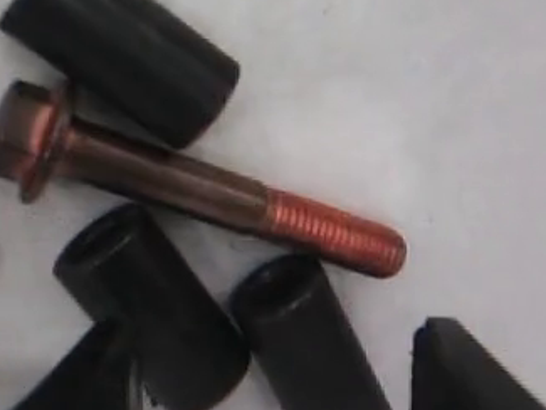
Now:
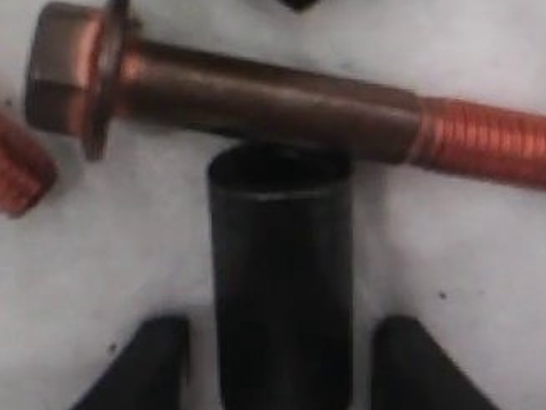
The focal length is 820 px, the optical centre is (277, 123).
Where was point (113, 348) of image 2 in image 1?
[8, 401]
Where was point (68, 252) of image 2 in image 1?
out of view
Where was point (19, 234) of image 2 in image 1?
out of view
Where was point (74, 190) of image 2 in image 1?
out of view
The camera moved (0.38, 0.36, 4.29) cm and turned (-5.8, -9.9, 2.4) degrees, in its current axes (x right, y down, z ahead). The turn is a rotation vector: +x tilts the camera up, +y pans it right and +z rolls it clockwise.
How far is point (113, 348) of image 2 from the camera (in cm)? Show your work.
Same point in image 1: (8, 401)
Lens distortion: small
Corrected for the turn = (8, 401) rotated by (5.8, 9.9, -2.4) degrees = (172, 310)
Parallax in x = 172 - 113 = 59 px
Pixels from centre = 172 - 277 = -105 px
Depth = (focal length * move right - pixels from centre * move ahead) / parallax = (820 * 0.38 - (-105) * 4.29) / 59 = (311.6 - (-450.45)) / 59 = 762.05 / 59 = 12.9 cm
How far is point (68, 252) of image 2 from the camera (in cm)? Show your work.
Same point in image 1: out of view, so can't triangulate
Depth ≈ 11.7 cm
